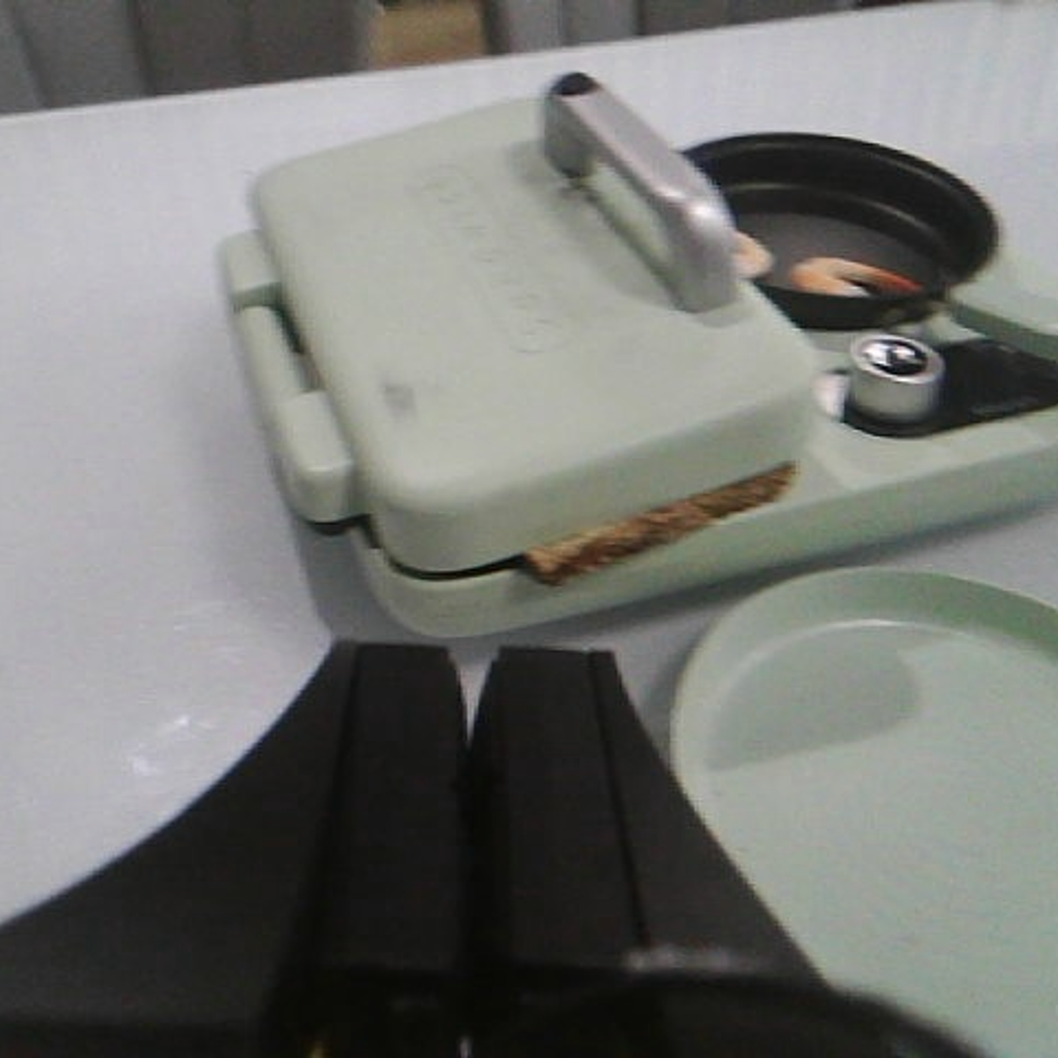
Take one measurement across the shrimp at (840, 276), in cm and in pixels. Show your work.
Real size ≈ 5.7 cm
Endpoints: (790, 272), (917, 283)
Apparent size = √((917 - 790)² + (283 - 272)²) = 127 px
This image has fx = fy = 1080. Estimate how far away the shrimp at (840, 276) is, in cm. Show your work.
Distance = focal length · real size / apparent size = 1080 · 5.7 / 127 = 48.5 cm
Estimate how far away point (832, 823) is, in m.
0.353
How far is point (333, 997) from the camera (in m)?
0.071
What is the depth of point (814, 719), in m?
0.383
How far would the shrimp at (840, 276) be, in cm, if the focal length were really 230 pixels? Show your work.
Distance = focal length · real size / apparent size = 230 · 5.7 / 127 = 10.3 cm
